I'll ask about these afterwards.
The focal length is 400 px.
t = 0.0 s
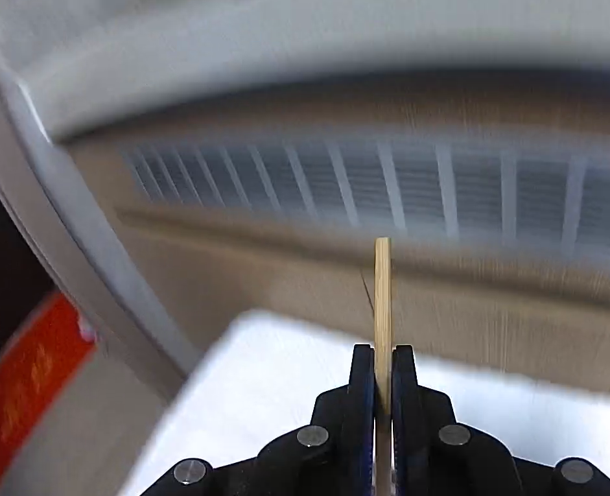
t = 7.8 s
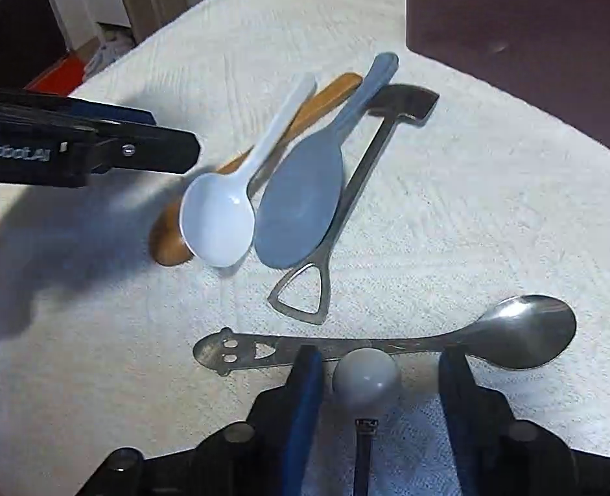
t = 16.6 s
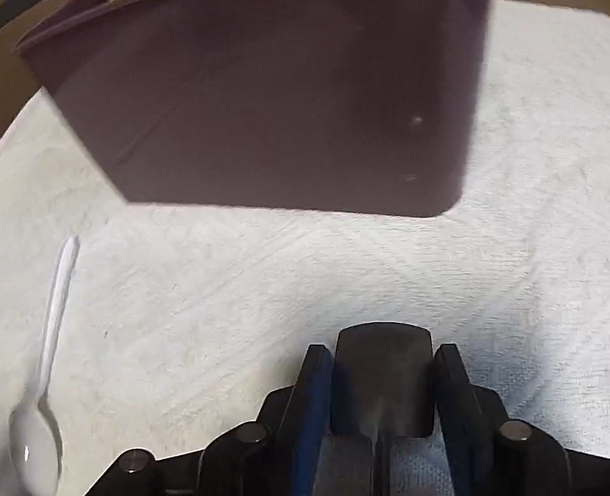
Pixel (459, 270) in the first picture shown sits 266 millimetres from the camera.
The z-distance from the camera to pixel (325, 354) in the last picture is 113 millimetres.
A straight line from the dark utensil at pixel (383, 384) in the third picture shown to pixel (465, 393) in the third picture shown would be 25 millimetres long.
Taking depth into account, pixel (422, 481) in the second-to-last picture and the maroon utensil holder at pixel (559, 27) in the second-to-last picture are 209 millimetres apart.
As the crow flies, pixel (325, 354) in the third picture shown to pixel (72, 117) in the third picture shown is 147 millimetres.
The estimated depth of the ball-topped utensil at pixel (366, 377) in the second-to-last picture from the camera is 113 millimetres.
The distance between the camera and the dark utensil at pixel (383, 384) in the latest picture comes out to 105 millimetres.
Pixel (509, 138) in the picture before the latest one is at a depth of 179 millimetres.
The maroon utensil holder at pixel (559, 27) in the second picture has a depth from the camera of 146 millimetres.
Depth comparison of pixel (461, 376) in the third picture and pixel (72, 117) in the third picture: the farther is pixel (72, 117) in the third picture.
